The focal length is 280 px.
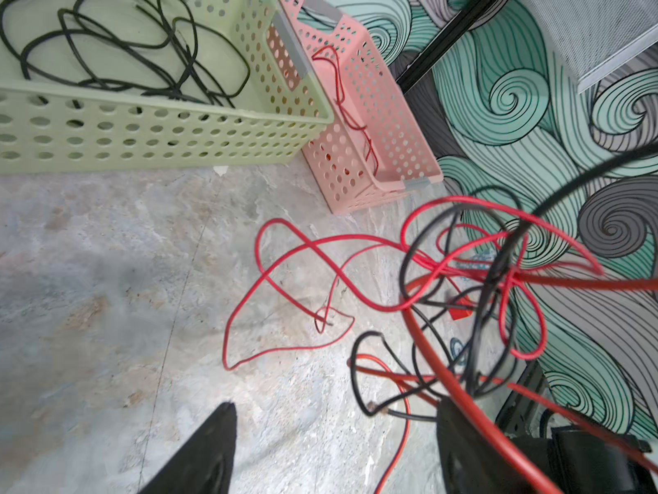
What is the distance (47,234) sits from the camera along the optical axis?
0.187 m

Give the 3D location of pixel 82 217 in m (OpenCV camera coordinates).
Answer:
(-0.176, -0.019, 0.202)

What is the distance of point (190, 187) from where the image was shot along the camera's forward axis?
261 millimetres

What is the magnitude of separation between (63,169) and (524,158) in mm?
756

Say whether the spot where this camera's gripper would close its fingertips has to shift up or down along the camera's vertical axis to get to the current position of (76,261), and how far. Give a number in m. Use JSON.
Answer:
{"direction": "up", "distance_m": 0.043}

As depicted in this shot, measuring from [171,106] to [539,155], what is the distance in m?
0.695

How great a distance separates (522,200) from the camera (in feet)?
2.027

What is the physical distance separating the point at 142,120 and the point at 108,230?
0.081 metres

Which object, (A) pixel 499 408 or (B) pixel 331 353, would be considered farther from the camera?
(A) pixel 499 408

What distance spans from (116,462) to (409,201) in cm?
50.2

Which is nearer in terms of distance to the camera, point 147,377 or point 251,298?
point 147,377

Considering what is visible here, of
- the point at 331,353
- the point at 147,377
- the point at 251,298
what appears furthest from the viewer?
the point at 331,353

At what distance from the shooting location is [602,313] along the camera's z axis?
53.6 centimetres

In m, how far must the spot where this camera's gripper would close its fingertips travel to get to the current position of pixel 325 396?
0.188

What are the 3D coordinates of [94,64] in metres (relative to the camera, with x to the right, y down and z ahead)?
(-0.205, -0.149, 0.250)

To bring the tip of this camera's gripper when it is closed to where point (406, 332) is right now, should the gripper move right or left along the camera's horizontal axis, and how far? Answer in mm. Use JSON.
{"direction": "right", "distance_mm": 103}

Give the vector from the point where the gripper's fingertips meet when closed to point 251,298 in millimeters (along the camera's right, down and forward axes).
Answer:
(-73, -7, 162)

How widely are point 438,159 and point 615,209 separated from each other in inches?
14.74

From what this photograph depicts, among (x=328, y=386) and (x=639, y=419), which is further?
(x=639, y=419)

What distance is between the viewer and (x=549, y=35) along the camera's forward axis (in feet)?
1.628

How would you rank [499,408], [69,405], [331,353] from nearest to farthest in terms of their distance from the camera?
[69,405], [331,353], [499,408]

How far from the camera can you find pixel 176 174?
258 mm

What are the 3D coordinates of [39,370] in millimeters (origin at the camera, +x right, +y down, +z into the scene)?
(-166, 67, 161)

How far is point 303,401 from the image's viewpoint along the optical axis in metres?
0.248

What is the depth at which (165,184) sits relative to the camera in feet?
0.816

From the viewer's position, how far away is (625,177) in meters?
0.501
